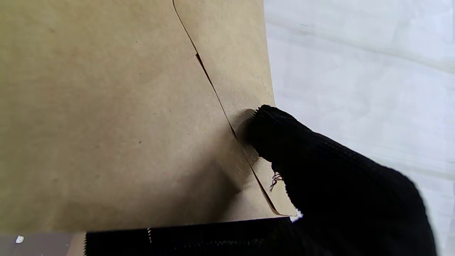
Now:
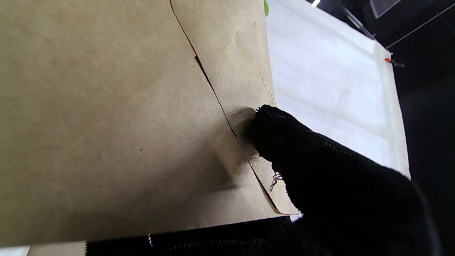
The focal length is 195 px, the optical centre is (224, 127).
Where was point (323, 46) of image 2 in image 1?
out of view
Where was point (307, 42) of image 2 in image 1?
out of view
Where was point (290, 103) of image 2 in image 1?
[335, 47]
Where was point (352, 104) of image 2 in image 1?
[411, 38]
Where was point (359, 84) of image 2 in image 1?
[421, 13]
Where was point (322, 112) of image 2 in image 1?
[373, 52]
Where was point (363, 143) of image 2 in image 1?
[423, 80]
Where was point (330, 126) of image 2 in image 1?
[382, 66]
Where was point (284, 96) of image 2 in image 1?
[328, 41]
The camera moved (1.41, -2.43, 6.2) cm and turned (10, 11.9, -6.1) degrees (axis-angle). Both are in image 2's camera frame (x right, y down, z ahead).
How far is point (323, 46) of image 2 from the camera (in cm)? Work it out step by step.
Same point in image 1: out of view, so can't triangulate
Estimated depth ≈ 83.7 cm
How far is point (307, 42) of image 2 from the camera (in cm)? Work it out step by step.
Same point in image 1: out of view, so can't triangulate
Estimated depth ≈ 80.1 cm
